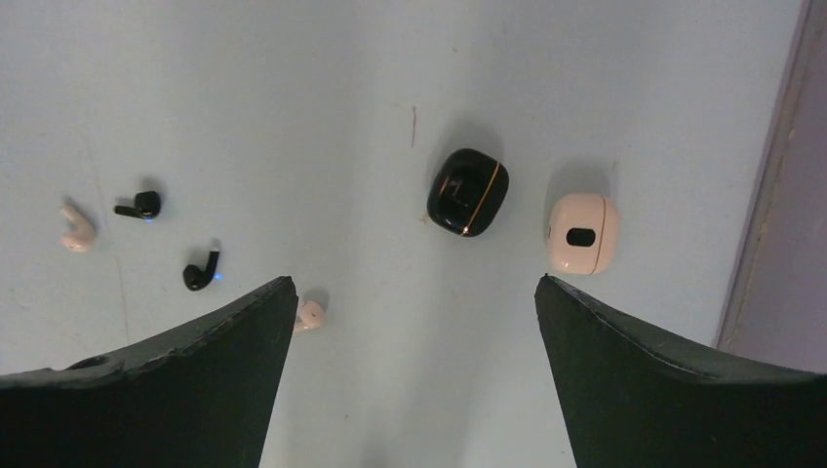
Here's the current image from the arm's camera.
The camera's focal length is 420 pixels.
How far is the black charging case at 466,192 laterally from where the fingertips are? Tell me briefly.
Around 3.1 centimetres to the right.
How far off is the off-white charging case at 581,233 from the hand's fingertips? Tell me briefly.
approx 16.1 centimetres
How much further along its pointing direction must the tool tip go to reach the level of the black charging case at 466,192? Tell me briefly.
The black charging case at 466,192: 10.3 centimetres.
